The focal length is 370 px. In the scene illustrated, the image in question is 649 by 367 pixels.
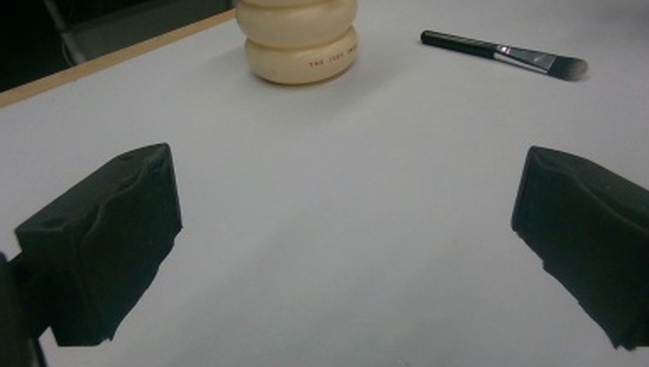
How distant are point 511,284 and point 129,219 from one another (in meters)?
0.156

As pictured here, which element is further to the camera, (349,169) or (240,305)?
(349,169)

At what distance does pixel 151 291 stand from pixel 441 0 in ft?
1.490

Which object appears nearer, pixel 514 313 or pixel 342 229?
pixel 514 313

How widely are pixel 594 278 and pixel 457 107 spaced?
220mm

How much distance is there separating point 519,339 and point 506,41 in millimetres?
302

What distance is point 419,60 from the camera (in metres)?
0.336

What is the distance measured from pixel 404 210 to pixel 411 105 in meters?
0.110

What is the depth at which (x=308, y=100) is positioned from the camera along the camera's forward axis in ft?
0.976

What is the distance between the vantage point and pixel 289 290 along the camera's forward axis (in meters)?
0.171

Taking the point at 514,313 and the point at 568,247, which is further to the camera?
the point at 514,313

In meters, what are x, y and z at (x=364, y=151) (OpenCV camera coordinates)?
(0.026, -0.021, 0.243)

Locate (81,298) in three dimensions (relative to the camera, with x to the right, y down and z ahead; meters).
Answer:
(-0.041, 0.020, 0.062)

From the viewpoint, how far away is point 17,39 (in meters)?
1.262

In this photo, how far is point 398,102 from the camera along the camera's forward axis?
28.5cm

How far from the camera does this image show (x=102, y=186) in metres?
0.071

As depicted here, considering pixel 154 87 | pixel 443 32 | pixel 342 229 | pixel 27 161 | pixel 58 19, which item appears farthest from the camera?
pixel 58 19

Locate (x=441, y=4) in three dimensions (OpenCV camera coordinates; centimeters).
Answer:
(14.3, -21.8, 44.1)

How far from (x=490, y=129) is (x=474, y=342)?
15.4cm

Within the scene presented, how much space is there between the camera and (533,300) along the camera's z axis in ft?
0.516

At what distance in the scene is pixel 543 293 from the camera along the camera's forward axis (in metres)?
0.159

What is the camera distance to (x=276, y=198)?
0.216 m

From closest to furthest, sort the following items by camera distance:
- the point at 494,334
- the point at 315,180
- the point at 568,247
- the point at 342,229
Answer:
1. the point at 568,247
2. the point at 494,334
3. the point at 342,229
4. the point at 315,180
